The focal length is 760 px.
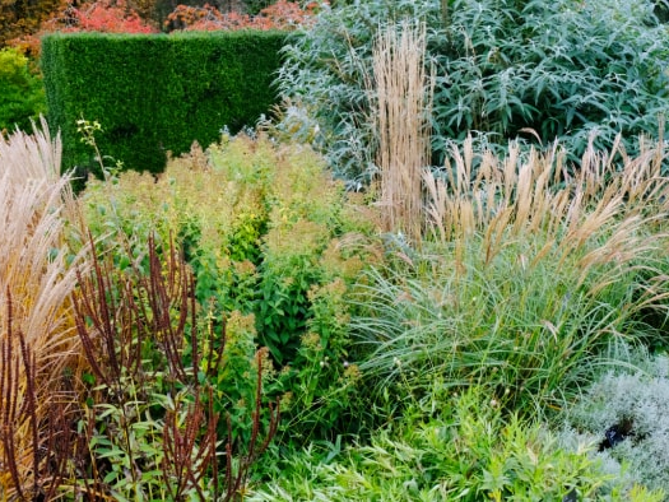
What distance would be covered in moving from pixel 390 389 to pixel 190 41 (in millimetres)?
6829

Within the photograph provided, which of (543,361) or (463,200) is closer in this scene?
(543,361)

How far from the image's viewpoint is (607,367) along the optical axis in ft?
10.1

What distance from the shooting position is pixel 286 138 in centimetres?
632

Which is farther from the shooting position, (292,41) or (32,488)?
(292,41)

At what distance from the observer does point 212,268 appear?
2698mm

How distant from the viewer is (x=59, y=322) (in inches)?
92.8

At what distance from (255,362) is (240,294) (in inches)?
12.6

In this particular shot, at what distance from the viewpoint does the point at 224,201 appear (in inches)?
121

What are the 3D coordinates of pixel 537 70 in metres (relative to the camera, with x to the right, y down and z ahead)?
(1.19, -1.06, 4.41)

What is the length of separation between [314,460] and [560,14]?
3.35 metres

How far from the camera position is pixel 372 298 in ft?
10.7

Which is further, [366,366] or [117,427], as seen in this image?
[366,366]

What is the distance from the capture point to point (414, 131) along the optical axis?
385 cm

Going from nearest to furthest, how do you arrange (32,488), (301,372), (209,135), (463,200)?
(32,488)
(301,372)
(463,200)
(209,135)

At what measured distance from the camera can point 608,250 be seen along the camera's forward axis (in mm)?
3037

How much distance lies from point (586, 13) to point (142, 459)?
13.2 feet

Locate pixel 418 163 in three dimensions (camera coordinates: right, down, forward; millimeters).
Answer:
(436, -452, 3918)

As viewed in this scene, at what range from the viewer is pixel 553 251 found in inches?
130

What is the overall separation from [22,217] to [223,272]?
71cm

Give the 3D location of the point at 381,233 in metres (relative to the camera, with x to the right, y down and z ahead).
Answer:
(0.23, -0.08, 3.62)

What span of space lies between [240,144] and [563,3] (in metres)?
2.50

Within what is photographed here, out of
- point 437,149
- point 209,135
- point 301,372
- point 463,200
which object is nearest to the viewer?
point 301,372
